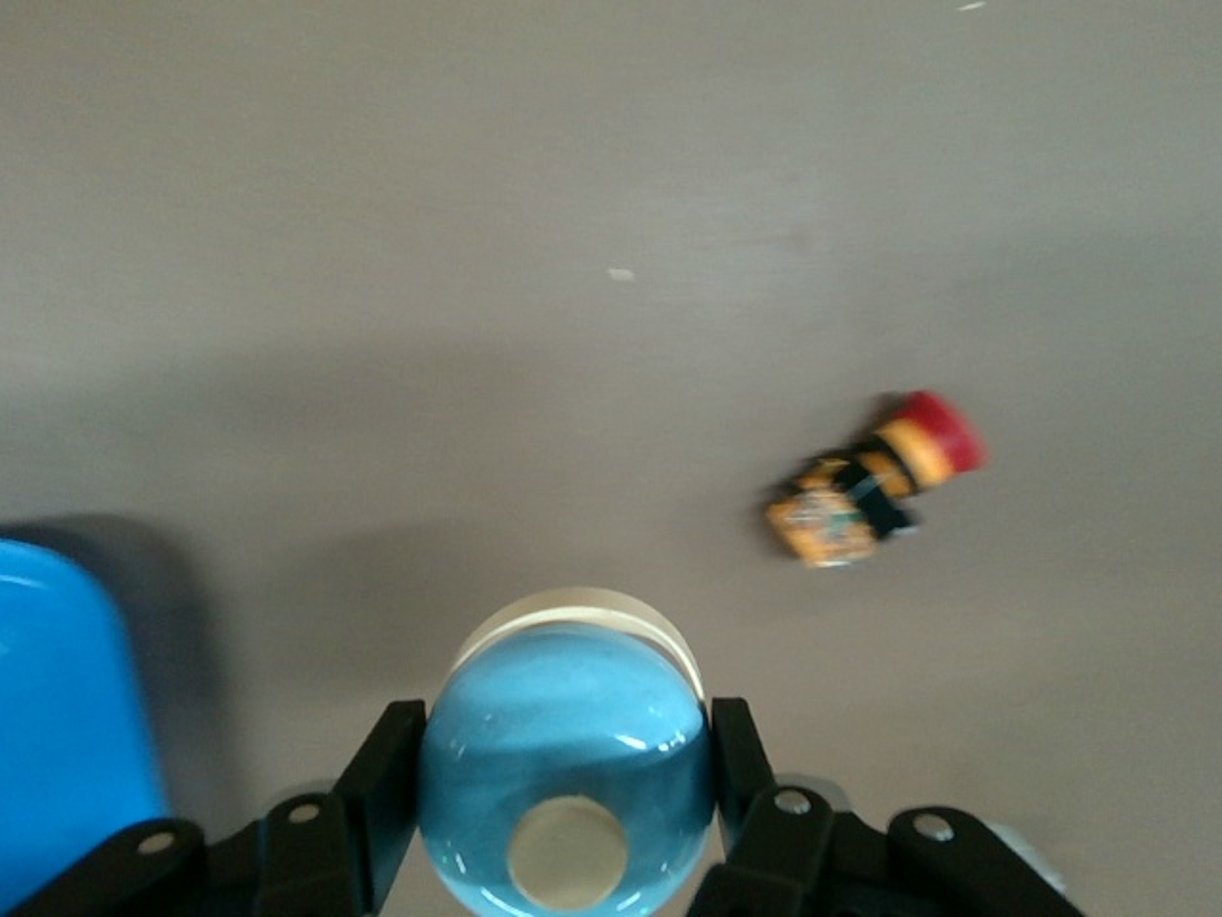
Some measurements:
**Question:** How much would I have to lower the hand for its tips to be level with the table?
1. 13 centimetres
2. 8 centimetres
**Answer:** 1. 13 centimetres

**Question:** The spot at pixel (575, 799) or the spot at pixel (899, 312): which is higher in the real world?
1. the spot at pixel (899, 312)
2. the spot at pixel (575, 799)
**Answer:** 2. the spot at pixel (575, 799)

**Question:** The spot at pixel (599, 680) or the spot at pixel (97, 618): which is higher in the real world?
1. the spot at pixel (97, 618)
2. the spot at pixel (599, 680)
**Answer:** 2. the spot at pixel (599, 680)

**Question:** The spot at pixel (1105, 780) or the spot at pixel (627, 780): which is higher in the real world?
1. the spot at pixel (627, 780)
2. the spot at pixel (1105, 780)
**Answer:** 1. the spot at pixel (627, 780)

